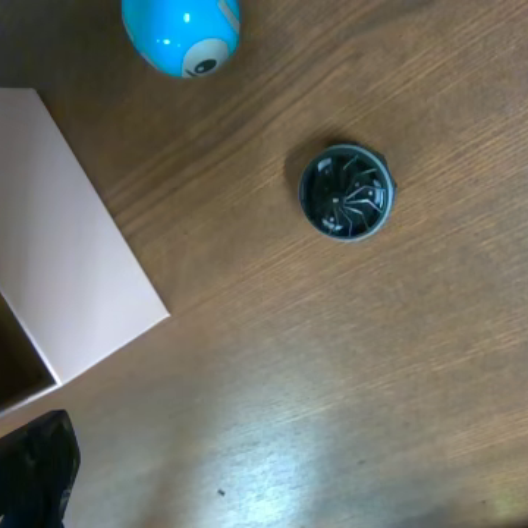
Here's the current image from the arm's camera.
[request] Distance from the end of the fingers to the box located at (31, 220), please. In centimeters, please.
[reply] approx. 25.8 cm
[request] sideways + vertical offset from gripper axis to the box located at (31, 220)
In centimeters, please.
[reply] 16.6 cm left, 2.4 cm down
